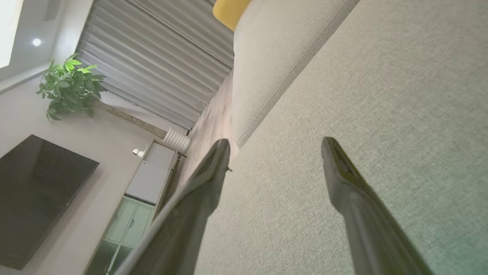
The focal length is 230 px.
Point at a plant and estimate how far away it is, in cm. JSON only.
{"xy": [72, 88], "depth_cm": 267.3}
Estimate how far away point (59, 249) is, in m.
1.809
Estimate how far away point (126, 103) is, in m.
3.757
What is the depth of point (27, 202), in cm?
184.4
